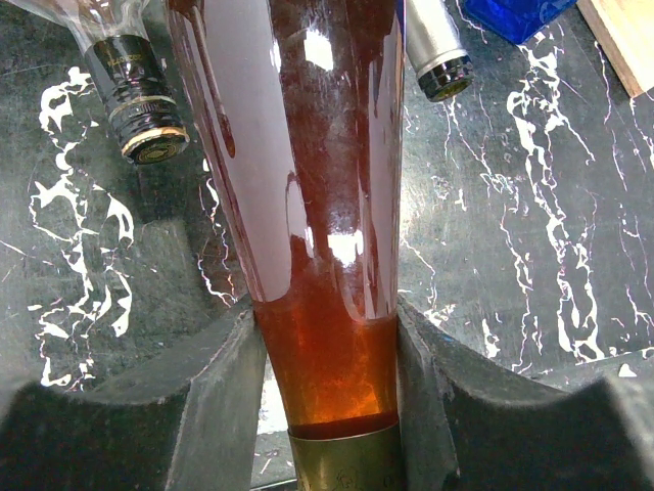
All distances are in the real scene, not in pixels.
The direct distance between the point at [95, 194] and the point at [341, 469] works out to 0.214 meters.
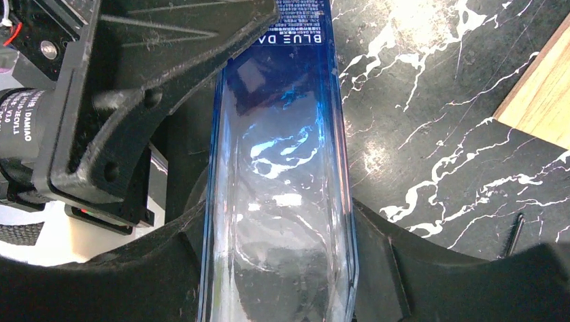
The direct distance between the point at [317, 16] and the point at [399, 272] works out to 0.129 meters.
